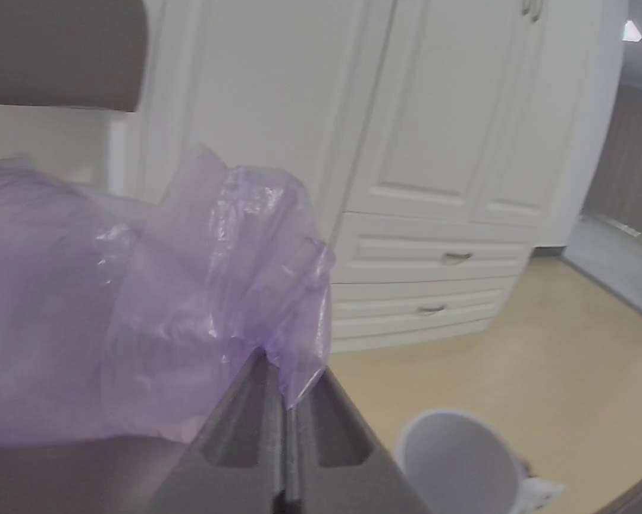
please estimate depth for the point at (422, 123)
(Unit: inches) Round it. Roughly 24 inches
please estimate depth for the point at (473, 106)
(Unit: inches) Round it. Roughly 24 inches
please estimate depth for the point at (363, 40)
(Unit: inches) Round it. Roughly 18 inches
